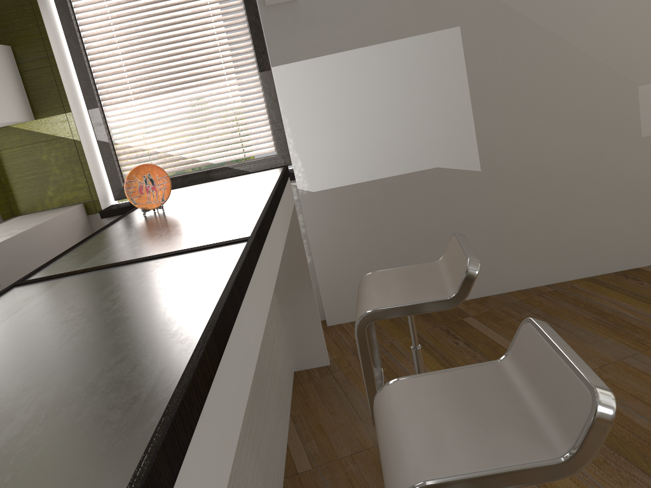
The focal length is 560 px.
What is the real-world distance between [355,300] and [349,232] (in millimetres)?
457

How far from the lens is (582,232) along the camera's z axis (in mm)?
3516

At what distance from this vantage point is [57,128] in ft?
11.3

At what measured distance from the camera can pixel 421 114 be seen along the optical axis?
3.32m

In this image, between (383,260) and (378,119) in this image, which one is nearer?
(378,119)

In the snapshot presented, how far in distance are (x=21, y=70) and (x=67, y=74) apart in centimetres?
24

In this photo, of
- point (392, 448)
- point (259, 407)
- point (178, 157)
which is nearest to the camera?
point (392, 448)

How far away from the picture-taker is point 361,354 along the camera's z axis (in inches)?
74.9

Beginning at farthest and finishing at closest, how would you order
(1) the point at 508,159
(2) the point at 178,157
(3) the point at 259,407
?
(2) the point at 178,157, (1) the point at 508,159, (3) the point at 259,407

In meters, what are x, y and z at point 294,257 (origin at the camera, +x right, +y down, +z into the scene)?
(-0.17, 0.07, 2.98)

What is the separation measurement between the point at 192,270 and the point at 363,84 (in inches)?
90.0

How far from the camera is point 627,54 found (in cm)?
324

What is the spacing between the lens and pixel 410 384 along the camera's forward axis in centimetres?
137

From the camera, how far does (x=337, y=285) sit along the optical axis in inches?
142

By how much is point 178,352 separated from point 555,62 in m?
3.11

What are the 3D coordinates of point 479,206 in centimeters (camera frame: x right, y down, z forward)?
(95, -23, 347)

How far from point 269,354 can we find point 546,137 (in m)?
2.11

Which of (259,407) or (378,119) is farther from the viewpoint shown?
(378,119)

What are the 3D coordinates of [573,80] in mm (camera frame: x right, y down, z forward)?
(1438, -951, 3275)

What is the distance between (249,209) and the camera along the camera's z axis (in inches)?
74.2

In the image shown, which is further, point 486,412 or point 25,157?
point 25,157

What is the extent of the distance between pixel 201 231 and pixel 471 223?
2215 millimetres

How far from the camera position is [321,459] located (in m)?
2.35
